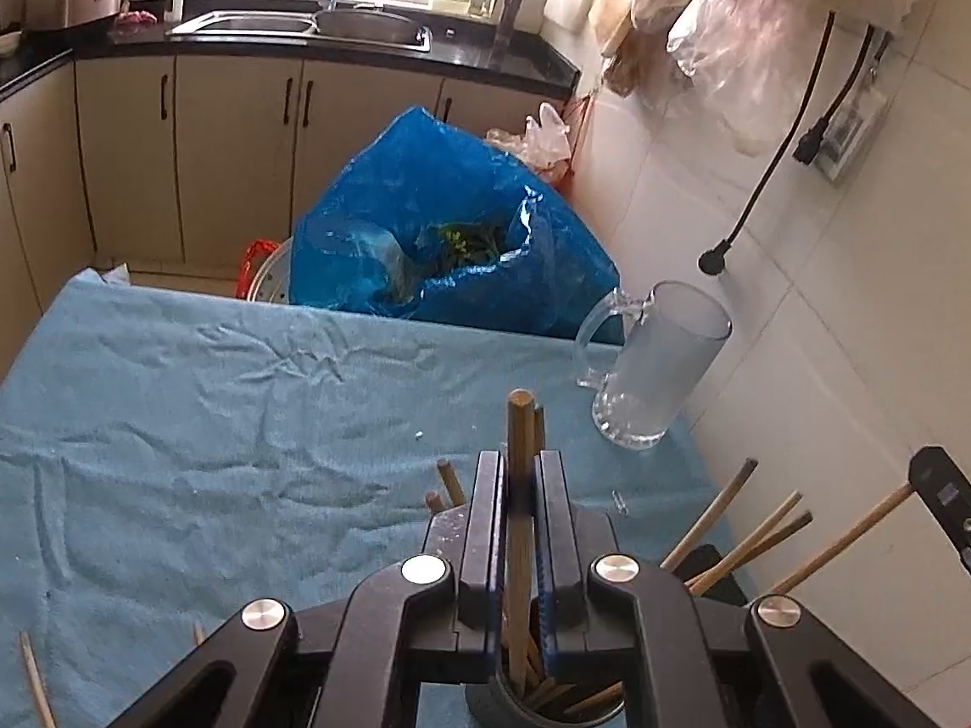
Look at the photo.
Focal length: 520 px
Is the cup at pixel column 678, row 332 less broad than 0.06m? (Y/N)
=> N
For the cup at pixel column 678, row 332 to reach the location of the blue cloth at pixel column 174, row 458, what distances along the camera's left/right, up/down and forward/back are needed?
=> 0.403m to the left, then 0.100m down, then 0.074m back
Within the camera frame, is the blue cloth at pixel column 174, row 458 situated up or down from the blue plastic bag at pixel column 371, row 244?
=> Down
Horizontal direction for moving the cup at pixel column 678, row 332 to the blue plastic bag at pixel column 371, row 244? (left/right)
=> Left
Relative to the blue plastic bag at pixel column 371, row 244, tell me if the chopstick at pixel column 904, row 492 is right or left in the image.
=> Right
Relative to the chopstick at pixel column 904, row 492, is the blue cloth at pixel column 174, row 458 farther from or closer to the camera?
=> Farther
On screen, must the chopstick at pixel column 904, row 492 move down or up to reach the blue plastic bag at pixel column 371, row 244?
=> Up
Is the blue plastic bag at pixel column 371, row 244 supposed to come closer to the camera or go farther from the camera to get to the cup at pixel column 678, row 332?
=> Closer
